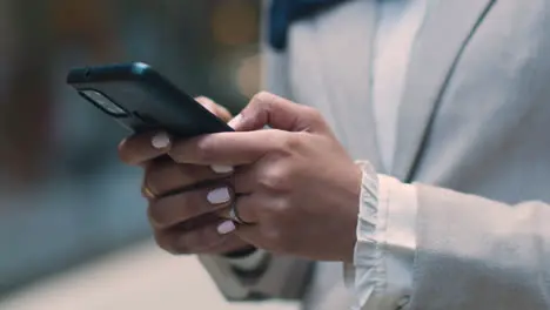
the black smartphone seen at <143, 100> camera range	785 millimetres
